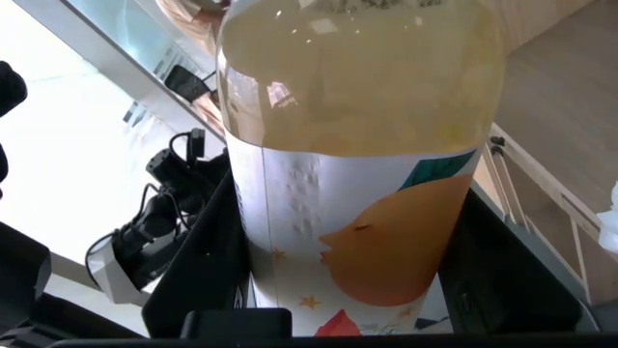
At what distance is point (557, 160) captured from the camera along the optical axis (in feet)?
1.67

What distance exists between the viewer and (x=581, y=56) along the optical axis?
59.7 centimetres

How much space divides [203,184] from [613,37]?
0.80 m

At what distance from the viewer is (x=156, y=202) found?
552mm

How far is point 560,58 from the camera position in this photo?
623 millimetres

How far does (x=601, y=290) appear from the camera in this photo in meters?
0.79

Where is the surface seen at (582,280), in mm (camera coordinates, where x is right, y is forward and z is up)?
(696, 785, -278)

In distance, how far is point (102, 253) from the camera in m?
0.57

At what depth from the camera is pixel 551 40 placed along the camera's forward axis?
2.182ft

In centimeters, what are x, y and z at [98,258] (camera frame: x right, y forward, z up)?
(-38.7, 57.4, -16.2)

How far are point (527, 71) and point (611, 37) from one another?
0.13 meters

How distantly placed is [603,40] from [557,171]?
1.010 feet

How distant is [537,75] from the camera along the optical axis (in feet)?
2.07

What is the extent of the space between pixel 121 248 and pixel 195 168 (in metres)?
0.21

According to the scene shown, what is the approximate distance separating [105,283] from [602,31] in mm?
1053

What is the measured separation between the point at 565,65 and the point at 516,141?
7.73 inches

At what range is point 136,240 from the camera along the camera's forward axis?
57.4cm

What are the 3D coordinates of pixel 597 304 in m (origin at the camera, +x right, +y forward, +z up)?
(0.778, 0.834, -0.361)
